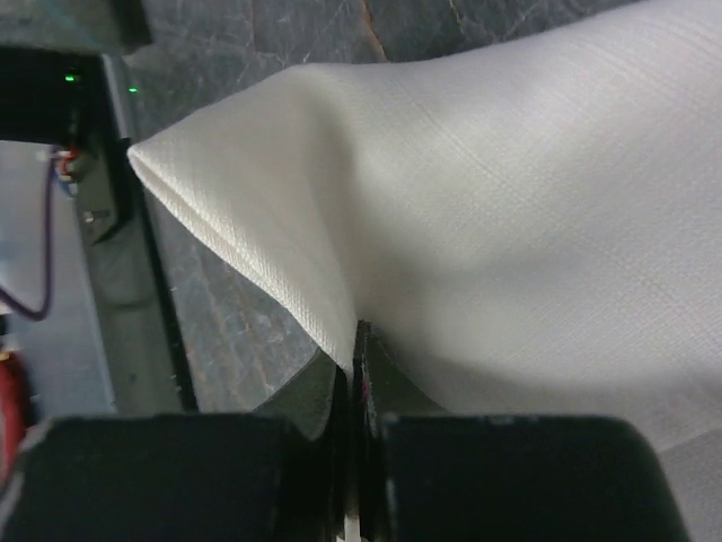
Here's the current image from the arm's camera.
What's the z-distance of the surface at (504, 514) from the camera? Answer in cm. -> 3.0 cm
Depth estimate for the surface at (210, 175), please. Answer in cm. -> 10.3 cm
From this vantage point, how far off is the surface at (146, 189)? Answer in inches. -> 10.7 in
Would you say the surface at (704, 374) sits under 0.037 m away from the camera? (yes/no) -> no
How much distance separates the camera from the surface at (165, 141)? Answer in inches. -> 4.0 in
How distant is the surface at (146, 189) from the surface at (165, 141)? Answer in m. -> 0.191 m
